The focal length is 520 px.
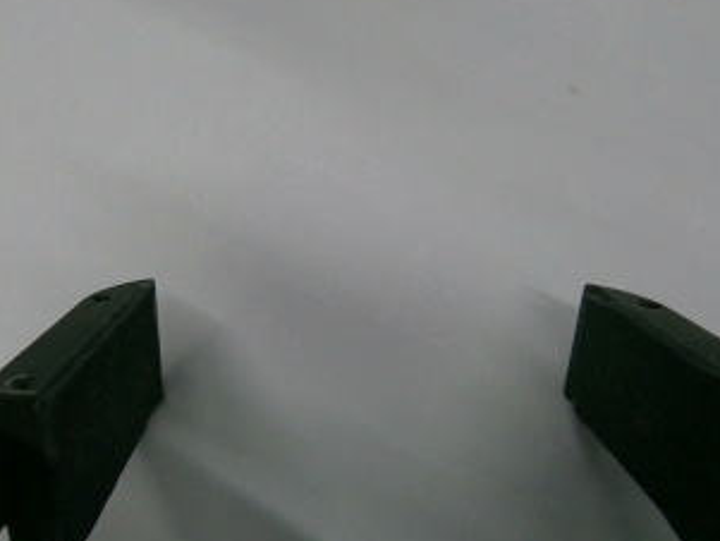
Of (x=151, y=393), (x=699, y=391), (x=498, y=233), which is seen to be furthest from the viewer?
(x=498, y=233)

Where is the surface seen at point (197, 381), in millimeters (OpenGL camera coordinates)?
(-32, -22, -100)

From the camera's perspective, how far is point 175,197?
12.0cm

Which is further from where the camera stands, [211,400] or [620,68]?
[620,68]

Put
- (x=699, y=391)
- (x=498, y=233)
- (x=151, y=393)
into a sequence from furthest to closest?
1. (x=498, y=233)
2. (x=151, y=393)
3. (x=699, y=391)

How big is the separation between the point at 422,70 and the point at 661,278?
80 mm

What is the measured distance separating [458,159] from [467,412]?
0.063 m

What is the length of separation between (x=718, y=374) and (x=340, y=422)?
0.060 m

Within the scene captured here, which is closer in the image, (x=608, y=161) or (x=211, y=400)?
(x=211, y=400)

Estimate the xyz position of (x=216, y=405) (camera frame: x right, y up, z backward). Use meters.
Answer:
(-0.028, -0.026, -0.098)

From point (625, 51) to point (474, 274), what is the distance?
0.300ft

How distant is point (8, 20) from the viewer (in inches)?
5.65

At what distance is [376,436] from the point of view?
9.9 centimetres

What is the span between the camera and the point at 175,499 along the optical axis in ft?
0.295

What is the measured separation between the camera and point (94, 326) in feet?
0.226

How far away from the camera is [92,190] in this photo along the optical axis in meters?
0.118

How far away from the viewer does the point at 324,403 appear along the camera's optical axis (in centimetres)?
10.1

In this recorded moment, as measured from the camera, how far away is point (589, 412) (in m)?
0.094

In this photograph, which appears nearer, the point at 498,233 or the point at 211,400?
the point at 211,400

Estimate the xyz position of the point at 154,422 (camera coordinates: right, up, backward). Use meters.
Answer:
(-0.039, -0.029, -0.096)

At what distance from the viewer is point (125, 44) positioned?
0.143 meters

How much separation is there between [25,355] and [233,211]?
64 millimetres

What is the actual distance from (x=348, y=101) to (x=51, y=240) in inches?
3.20
